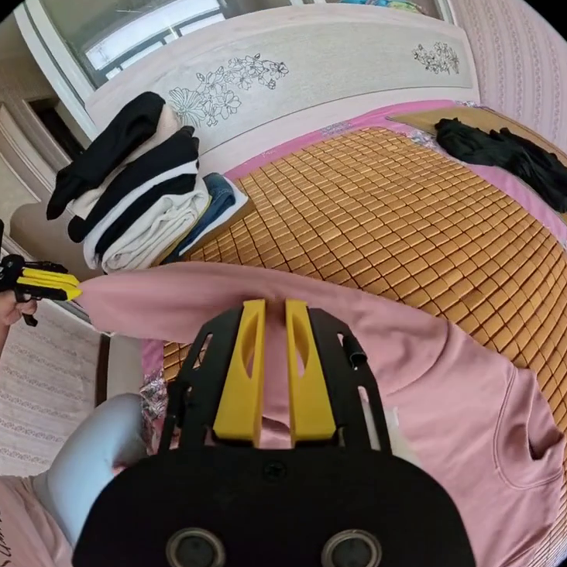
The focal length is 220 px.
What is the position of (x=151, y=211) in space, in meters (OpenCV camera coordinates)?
(-0.264, -0.149, 0.379)

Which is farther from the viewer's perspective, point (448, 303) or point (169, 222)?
point (169, 222)

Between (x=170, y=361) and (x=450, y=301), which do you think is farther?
(x=170, y=361)

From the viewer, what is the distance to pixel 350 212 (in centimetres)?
40.5

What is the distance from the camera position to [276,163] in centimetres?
62.7

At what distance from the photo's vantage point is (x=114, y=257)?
388mm

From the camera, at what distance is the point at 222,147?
2.124 feet

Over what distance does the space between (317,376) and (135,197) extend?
435 millimetres

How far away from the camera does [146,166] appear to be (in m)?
0.307

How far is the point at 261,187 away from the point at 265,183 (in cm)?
1.9

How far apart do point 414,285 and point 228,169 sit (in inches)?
27.54

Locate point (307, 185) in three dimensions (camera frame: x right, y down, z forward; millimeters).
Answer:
(60, -240, 503)

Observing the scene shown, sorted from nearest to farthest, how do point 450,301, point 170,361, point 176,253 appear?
point 450,301
point 170,361
point 176,253

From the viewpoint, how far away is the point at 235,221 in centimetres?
50.3

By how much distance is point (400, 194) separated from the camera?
39.8cm

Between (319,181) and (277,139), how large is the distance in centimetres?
33.2

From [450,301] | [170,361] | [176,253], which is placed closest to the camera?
[450,301]

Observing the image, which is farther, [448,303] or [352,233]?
[352,233]

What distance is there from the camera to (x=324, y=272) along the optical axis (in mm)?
349

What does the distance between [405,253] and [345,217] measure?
138 mm

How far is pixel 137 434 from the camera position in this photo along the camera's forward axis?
0.280 metres

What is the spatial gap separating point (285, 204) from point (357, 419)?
0.487 metres

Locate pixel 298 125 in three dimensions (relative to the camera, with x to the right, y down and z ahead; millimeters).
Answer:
(56, -561, 659)
